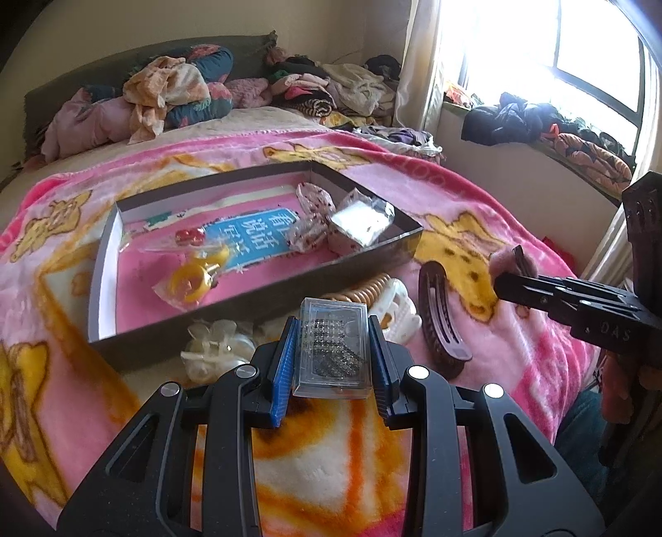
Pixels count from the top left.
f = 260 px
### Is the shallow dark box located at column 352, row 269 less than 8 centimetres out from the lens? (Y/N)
N

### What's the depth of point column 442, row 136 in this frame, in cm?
approx. 157.5 centimetres

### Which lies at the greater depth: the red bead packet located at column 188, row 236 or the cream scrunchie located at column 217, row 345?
the red bead packet

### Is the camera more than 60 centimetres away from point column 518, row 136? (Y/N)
Y

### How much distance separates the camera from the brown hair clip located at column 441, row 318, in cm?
approx. 19.9 centimetres

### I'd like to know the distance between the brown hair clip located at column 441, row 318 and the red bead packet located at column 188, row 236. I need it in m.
approx. 0.231 metres

